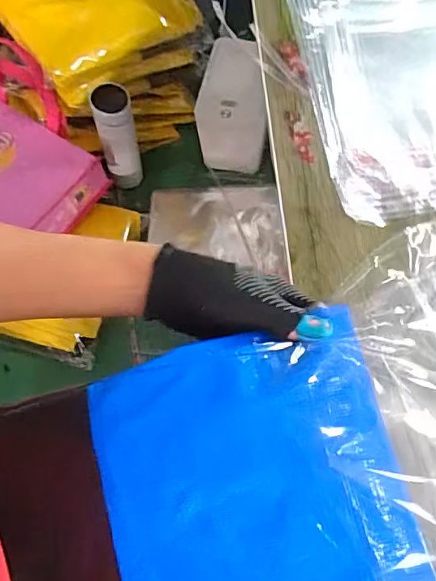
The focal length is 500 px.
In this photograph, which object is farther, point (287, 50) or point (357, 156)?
point (287, 50)

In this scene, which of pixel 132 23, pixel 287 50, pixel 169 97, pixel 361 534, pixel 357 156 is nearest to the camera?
pixel 361 534

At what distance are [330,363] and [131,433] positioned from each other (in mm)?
131

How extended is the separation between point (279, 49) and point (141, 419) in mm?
453

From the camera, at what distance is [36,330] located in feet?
2.933

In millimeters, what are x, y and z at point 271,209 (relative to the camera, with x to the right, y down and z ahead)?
(119, -157, 1041)

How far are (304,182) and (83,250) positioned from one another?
0.239m

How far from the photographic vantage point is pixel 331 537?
27.2 centimetres

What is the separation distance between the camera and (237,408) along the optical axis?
30.8 centimetres

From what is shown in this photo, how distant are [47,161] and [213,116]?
301 millimetres

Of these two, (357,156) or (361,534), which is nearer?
(361,534)

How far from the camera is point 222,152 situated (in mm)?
1025

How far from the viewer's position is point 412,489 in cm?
29.1

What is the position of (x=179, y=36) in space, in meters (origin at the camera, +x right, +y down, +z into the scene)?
(-0.053, -0.426, 0.932)

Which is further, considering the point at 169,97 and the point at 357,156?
the point at 169,97

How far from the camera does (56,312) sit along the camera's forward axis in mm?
379

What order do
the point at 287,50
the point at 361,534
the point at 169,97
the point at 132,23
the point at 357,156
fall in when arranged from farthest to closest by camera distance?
the point at 169,97
the point at 132,23
the point at 287,50
the point at 357,156
the point at 361,534

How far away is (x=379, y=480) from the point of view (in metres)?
0.290

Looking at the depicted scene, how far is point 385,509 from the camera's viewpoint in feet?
0.930

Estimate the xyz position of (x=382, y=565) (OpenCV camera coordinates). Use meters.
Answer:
(0.097, 0.162, 0.270)

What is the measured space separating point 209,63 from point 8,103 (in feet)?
1.202

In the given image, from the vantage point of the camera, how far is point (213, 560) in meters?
0.277

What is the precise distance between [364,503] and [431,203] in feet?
1.029
